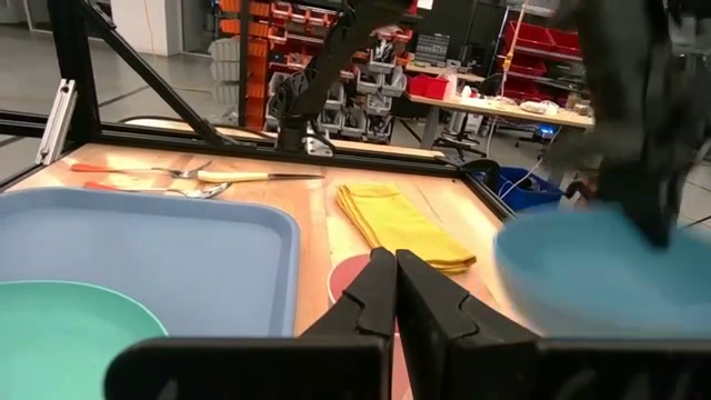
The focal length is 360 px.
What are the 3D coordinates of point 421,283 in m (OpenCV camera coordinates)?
(0.014, 0.018, 0.078)

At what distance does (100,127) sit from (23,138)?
12.8cm

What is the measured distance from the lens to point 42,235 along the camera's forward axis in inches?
15.83

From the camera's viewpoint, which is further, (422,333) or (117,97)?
(117,97)

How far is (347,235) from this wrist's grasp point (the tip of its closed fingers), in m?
0.40

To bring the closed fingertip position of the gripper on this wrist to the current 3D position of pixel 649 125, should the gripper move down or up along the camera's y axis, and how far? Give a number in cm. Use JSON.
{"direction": "up", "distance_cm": 7.7}

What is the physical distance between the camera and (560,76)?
3657mm

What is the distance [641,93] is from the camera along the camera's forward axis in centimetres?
26.9

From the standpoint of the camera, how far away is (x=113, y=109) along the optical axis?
2.92 metres

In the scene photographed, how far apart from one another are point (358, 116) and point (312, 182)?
71.23 inches

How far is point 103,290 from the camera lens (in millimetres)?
296

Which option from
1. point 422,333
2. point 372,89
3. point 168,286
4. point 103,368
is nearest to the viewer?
point 422,333

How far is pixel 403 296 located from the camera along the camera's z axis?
8.5 cm

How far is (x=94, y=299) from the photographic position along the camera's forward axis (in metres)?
0.30

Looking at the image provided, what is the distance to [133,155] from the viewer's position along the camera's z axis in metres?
0.64

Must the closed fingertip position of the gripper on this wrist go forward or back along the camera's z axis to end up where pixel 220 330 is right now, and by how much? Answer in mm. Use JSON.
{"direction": "forward", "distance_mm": 215}

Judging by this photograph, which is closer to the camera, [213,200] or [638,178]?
[638,178]

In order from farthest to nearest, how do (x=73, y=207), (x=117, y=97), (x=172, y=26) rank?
(x=172, y=26) → (x=117, y=97) → (x=73, y=207)

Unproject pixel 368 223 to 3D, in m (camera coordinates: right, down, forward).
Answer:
(0.017, 0.030, 0.516)

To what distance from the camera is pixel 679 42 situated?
256 mm

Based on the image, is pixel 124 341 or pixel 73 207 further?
pixel 73 207

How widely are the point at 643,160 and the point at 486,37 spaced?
3.95 m

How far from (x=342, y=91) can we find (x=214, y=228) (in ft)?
6.61

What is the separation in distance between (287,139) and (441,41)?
344.4cm

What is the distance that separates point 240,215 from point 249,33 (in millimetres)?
2294

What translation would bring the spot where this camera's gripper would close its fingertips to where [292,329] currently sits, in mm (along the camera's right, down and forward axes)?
(-68, 94, 212)

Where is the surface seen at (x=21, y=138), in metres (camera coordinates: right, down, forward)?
(-0.604, -0.116, 0.644)
